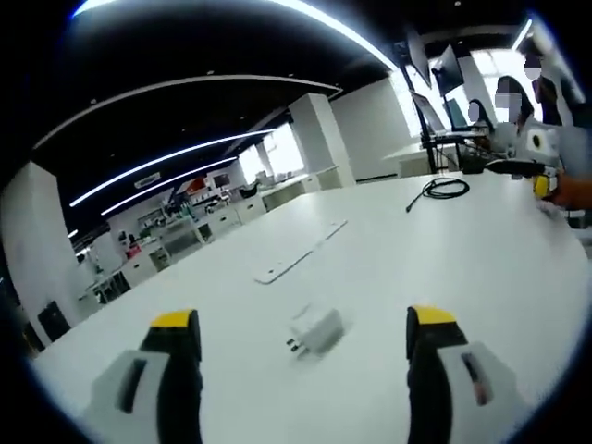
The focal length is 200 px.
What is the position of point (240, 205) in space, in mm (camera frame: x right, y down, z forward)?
(-763, -192, 2399)

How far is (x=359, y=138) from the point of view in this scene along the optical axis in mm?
4811

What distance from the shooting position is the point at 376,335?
0.169m

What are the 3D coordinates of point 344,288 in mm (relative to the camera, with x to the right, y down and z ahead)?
(65, 98, 268)

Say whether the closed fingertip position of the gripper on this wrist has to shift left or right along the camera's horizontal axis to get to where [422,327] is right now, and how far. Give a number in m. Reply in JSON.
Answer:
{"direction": "right", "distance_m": 0.059}

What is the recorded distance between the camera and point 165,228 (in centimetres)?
156.2

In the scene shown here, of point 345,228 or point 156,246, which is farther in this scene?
point 156,246

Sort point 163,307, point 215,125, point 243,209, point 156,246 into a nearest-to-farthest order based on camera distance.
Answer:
1. point 163,307
2. point 156,246
3. point 243,209
4. point 215,125

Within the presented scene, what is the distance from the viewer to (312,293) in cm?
28.1

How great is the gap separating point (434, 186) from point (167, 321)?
26.95 inches

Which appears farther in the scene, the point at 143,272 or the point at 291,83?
the point at 291,83

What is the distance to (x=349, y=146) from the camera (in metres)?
5.153

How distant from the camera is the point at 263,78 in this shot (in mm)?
2666

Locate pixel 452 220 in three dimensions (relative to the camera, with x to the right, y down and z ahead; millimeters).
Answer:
(309, -1, 305)

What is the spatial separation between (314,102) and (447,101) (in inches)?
138.96

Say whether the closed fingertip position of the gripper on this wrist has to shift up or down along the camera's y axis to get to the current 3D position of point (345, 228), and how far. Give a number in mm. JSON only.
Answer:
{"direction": "up", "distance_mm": 31}

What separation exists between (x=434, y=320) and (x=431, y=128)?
891mm

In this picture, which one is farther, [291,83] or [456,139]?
[291,83]

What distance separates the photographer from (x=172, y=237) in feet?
5.283

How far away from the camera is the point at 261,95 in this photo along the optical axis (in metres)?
3.522

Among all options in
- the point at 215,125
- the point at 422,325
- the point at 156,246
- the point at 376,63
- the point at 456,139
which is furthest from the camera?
the point at 215,125

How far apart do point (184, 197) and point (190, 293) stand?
18.592 ft

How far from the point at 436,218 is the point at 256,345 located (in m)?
0.405

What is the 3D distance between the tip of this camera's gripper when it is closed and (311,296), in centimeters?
16.6

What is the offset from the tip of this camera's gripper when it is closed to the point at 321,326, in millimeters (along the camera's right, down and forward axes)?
(25, 57, 55)

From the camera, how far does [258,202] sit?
2.580m

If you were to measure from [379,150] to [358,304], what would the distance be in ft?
16.955
